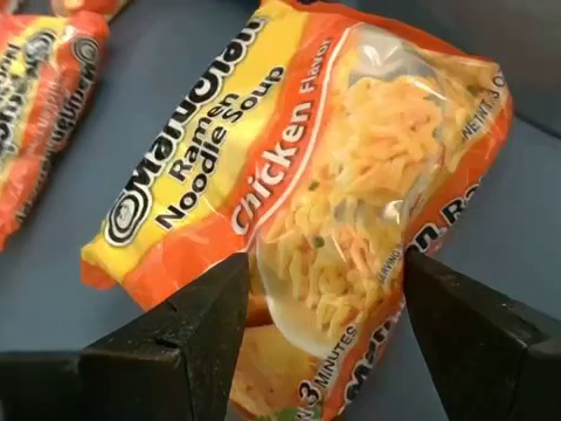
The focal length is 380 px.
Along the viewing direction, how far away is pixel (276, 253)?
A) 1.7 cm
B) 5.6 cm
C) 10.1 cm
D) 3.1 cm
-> C)
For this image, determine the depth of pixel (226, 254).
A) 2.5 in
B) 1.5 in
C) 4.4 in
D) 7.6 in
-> C)
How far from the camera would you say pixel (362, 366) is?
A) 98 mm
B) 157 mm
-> A)
